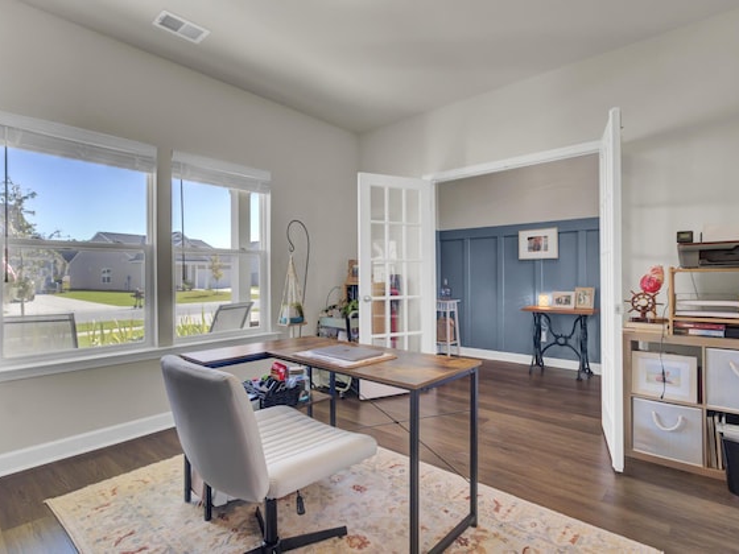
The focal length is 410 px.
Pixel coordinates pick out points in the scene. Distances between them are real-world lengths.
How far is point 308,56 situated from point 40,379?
2.80 metres

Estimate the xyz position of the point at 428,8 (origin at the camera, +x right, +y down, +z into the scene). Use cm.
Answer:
(36, -166, 252)

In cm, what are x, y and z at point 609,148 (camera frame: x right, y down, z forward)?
(149, -80, 252)

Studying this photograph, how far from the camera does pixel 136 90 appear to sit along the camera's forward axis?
115 inches

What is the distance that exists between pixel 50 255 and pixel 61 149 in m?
0.67

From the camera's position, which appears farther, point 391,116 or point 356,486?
point 391,116

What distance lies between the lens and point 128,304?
295 centimetres

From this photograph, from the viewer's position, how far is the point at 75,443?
8.54 feet

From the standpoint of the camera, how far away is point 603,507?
201cm

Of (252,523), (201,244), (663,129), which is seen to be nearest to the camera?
(252,523)

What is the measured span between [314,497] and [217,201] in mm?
2439

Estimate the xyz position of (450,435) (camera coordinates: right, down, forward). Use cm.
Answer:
(58, 113, 290)

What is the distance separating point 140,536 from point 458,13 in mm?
3313

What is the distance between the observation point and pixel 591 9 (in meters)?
2.51

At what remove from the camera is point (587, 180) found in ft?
15.5

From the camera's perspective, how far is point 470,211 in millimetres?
5702

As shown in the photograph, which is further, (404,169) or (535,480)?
(404,169)

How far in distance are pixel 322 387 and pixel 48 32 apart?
3152 millimetres

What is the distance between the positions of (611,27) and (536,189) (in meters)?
2.56

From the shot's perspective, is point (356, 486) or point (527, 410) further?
point (527, 410)

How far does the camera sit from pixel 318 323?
417 cm

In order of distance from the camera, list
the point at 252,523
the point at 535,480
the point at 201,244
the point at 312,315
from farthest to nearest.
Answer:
the point at 312,315 → the point at 201,244 → the point at 535,480 → the point at 252,523

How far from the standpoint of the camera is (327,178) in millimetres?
4306
